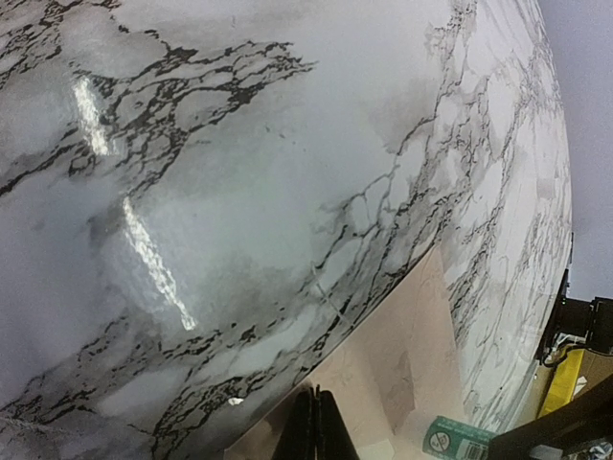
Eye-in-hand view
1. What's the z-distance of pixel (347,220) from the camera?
Roughly 10.0 cm.
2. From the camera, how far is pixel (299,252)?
Roughly 9.0 cm.
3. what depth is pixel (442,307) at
Roughly 14.5 cm.
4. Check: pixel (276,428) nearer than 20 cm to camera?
Yep.
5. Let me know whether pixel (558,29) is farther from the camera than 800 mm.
Nope.
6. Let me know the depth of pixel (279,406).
Roughly 9.0 cm.
